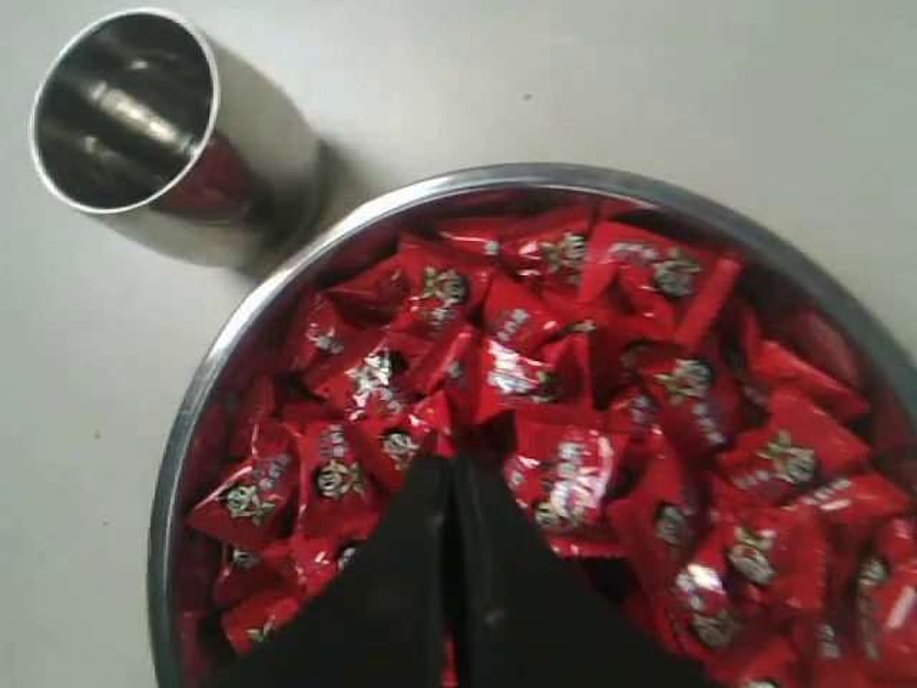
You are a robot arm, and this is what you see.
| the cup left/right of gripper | left |
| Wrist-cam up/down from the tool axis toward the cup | up |
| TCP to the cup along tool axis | 0.15 metres |
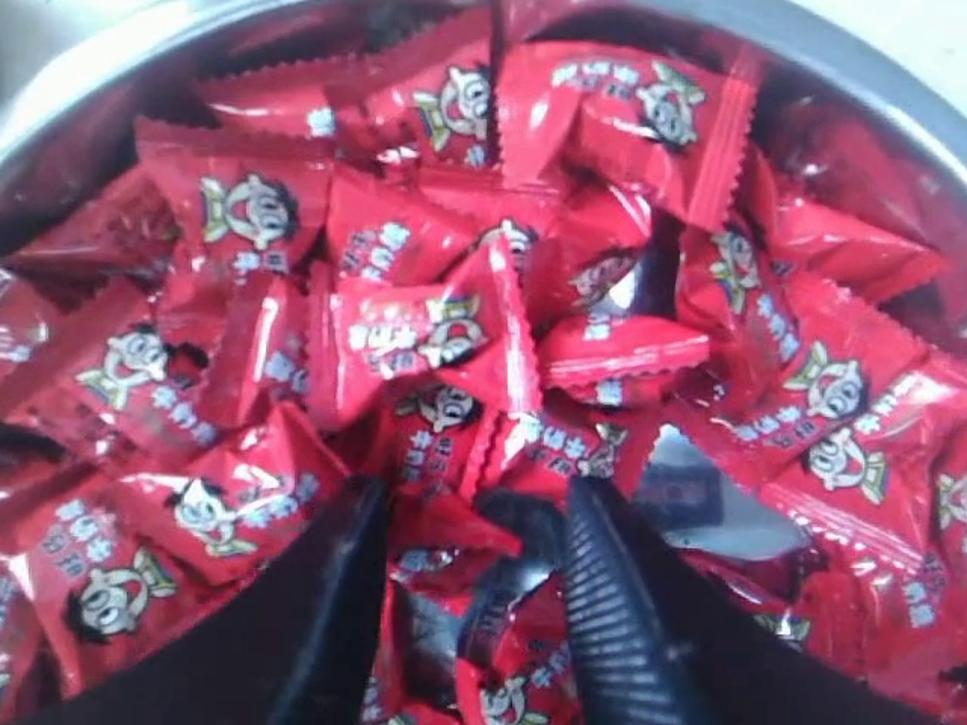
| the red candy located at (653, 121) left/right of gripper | right |
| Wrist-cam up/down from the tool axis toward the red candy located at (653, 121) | up |
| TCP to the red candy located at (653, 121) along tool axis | 0.02 metres |
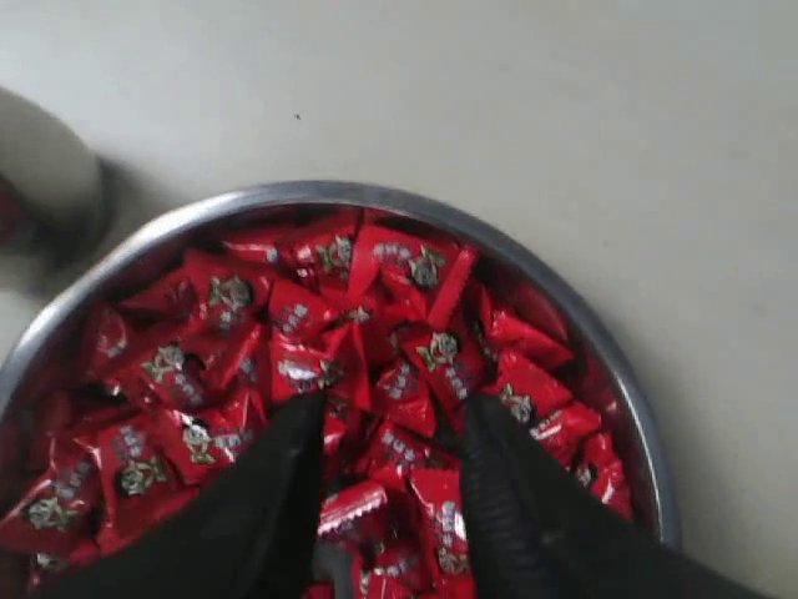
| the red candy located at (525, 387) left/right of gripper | right |
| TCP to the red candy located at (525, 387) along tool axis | 0.09 metres |
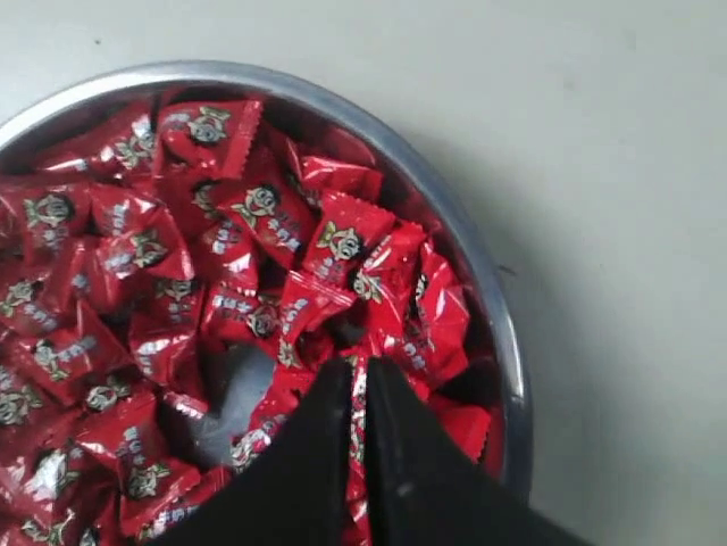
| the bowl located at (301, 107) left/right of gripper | left |
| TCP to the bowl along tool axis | 0.09 metres |
